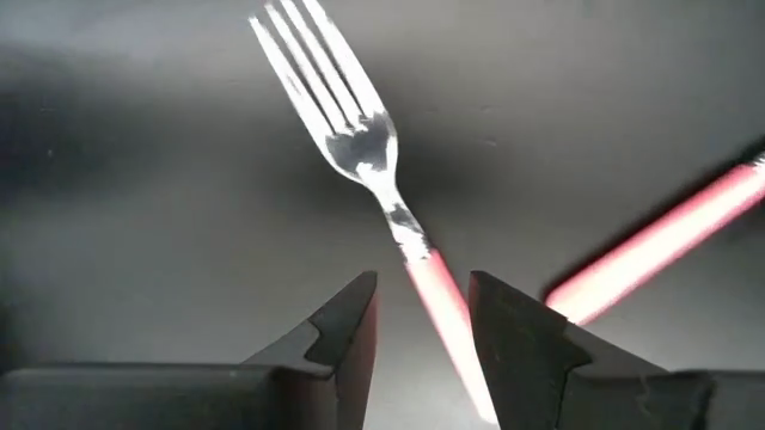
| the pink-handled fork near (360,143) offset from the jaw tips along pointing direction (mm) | 53 |
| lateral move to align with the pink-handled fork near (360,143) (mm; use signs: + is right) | -20 |
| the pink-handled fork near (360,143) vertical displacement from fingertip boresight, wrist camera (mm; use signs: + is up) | 32 |
